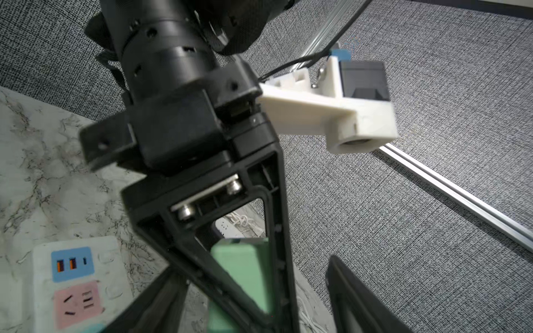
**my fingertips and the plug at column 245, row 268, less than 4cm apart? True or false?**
True.

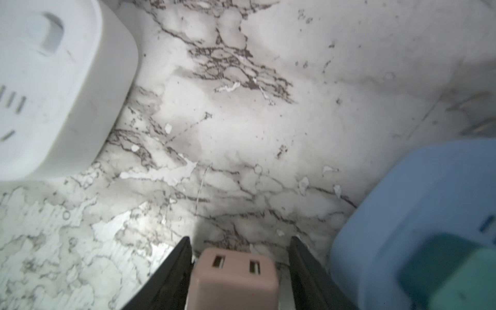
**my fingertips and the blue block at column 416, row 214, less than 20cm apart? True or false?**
True.

